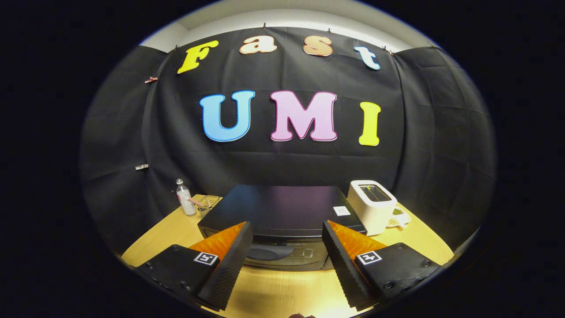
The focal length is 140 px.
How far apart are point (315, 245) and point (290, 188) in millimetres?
215

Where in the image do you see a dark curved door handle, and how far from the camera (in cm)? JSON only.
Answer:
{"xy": [269, 252], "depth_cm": 19.3}

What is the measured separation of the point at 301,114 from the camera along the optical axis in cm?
72.5

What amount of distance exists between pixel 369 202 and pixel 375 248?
1.116 ft

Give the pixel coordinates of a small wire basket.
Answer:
(207,205)

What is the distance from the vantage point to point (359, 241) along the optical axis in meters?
0.089

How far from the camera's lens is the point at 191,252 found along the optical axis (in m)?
0.061

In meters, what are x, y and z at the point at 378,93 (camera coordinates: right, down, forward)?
(0.602, -0.541, 0.698)

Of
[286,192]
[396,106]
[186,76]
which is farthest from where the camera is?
[396,106]

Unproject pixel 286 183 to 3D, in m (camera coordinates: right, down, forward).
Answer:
(0.000, 0.120, 0.810)

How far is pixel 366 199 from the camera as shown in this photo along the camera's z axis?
374mm

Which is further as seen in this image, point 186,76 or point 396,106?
point 396,106

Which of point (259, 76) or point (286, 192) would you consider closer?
point (286, 192)

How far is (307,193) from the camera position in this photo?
371 mm

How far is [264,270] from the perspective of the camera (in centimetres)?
26.9

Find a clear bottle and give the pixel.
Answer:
(185,199)

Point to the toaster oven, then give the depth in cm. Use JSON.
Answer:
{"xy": [282, 207], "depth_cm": 30.3}

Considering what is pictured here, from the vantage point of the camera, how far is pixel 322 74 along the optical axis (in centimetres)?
66.3

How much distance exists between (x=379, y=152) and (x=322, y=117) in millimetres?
463

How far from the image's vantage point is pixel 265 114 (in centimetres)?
71.9

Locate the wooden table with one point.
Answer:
(282,289)

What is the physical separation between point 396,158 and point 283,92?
0.909 meters

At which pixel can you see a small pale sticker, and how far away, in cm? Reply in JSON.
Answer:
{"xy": [342, 210], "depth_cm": 27.8}
